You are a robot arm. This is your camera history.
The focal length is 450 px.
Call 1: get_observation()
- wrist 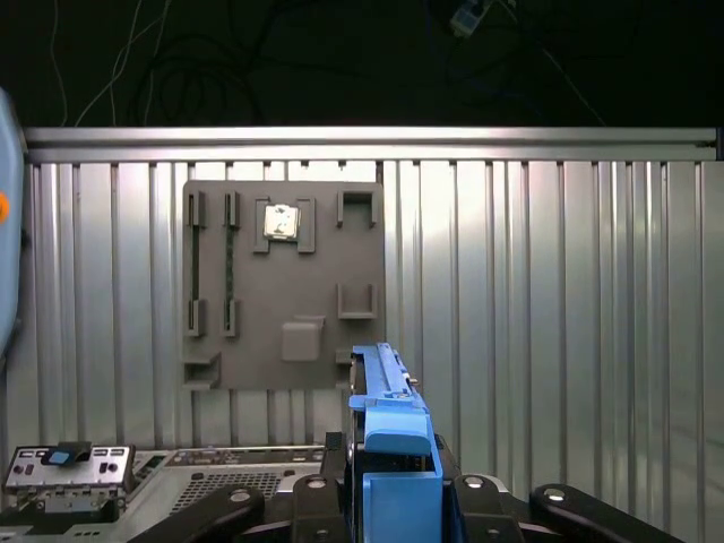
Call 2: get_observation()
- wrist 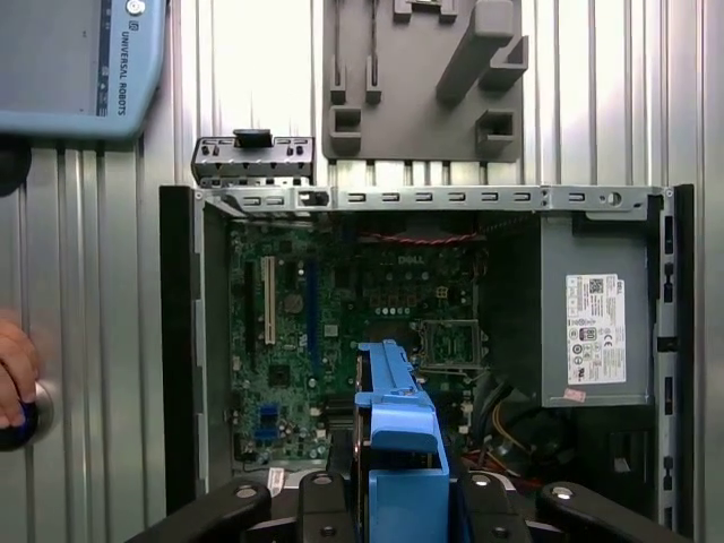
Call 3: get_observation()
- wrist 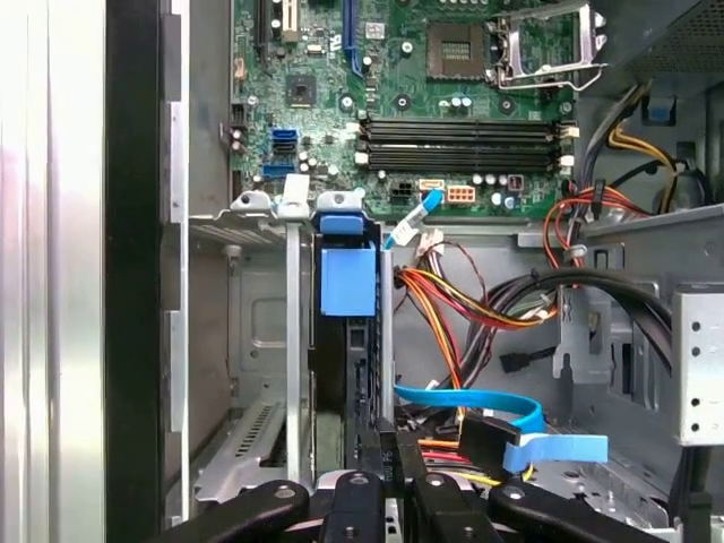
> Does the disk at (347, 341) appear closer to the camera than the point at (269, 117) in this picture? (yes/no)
Yes
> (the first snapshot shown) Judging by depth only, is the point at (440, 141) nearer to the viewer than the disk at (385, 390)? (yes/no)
No
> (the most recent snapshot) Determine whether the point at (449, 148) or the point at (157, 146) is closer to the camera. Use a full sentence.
Comparing how far the point at (449, 148) and the point at (157, 146) are from the camera, the nearer is the point at (157, 146).
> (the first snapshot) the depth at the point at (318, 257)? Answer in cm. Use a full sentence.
The point at (318, 257) has a depth from the camera of 46.4 cm.
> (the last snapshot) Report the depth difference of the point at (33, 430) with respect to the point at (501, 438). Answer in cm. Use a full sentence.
From the viewpoint, the point at (33, 430) is farther than the point at (501, 438) by approximately 20.0 cm.
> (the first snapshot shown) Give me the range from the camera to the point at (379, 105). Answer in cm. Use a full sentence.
Judging by eye, the point at (379, 105) is 129.9 cm from the camera.
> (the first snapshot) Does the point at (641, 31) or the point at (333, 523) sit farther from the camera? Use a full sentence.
Of the point at (641, 31) and the point at (333, 523), the more remote from the camera is the point at (641, 31).
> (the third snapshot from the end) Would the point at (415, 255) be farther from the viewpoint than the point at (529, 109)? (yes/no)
No
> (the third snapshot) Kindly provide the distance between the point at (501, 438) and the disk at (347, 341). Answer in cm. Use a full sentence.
The Euclidean distance from the point at (501, 438) to the disk at (347, 341) measures 7.4 cm.
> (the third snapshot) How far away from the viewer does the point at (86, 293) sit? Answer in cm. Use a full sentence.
The estimated depth of the point at (86, 293) from the camera is 32.6 cm.
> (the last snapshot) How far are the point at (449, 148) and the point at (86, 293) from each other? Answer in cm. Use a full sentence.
From the point at (449, 148) to the point at (86, 293) it is 28.3 cm.
